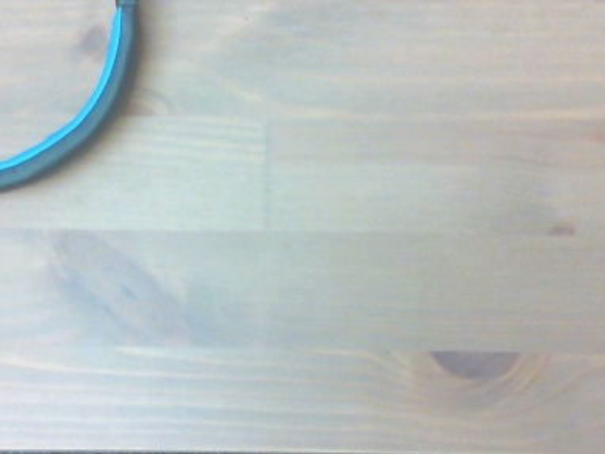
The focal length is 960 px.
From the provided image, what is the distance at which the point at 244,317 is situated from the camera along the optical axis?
0.376m

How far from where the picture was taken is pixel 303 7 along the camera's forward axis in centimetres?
38.3

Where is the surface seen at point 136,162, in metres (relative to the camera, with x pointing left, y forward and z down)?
(0.065, 0.376, -0.026)

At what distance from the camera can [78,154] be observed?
360 millimetres

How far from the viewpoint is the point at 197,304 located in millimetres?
375

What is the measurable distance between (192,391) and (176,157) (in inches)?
3.65

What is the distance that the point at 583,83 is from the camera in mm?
387

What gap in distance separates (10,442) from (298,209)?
0.145 metres

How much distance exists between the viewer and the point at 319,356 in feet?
1.236

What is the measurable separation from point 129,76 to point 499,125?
146 millimetres

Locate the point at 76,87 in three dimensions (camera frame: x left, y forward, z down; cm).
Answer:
(8.9, 37.7, -5.5)

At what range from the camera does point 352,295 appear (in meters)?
0.378

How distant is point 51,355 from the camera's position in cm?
37.2

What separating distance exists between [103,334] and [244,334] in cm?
5.5

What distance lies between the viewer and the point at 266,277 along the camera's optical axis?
377mm

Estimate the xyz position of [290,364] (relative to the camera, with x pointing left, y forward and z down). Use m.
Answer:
(0.005, 0.376, 0.054)

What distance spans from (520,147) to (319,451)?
143mm

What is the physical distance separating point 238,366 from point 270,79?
0.375ft
